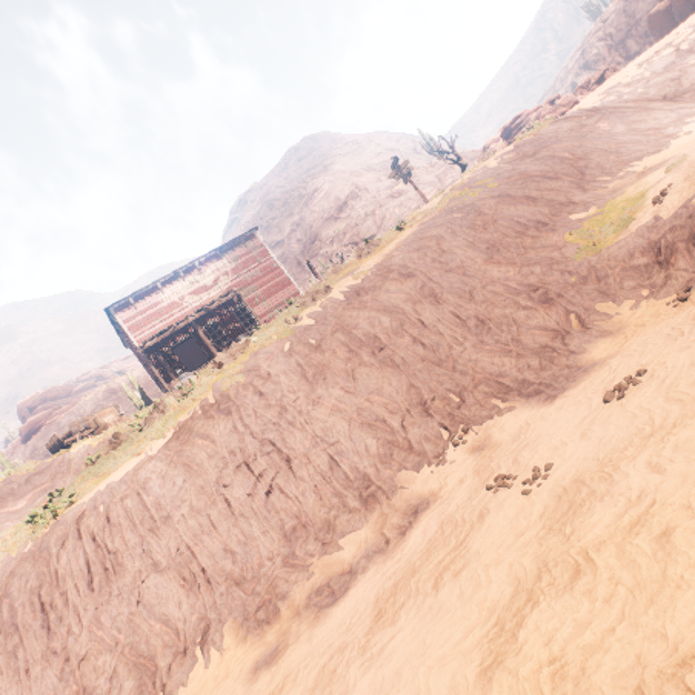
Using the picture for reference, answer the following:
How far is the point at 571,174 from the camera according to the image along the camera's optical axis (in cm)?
1654

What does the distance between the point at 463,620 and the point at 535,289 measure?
9601 mm

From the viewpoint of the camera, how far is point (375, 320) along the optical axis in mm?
13995

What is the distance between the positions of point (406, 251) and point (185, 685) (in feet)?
42.0

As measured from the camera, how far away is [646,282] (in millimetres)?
10969

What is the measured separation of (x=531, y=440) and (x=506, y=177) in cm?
1261

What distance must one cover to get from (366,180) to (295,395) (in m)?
50.9

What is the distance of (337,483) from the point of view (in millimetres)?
11616

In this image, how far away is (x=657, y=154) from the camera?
49.3 feet

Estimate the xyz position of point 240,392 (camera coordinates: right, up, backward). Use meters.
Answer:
(-2.90, -1.21, -13.74)

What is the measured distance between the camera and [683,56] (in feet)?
83.0

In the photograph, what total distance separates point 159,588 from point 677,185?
1499 centimetres

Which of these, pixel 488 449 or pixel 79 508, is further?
pixel 79 508

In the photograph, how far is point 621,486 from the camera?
545 centimetres

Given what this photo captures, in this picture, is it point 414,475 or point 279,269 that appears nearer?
point 414,475

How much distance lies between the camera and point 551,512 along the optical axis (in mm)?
6044

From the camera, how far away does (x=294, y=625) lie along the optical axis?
8.87 metres

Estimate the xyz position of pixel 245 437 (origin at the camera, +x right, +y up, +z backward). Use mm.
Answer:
(-2531, -2221, -12565)

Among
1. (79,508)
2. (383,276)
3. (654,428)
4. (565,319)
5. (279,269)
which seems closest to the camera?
(654,428)

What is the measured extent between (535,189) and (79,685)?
18196mm

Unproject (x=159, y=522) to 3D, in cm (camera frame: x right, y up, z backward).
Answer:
(-437, -405, -1190)

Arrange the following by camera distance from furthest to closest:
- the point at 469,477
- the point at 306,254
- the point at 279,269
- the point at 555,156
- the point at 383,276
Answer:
the point at 306,254 → the point at 279,269 → the point at 555,156 → the point at 383,276 → the point at 469,477

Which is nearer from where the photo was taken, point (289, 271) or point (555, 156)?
point (555, 156)
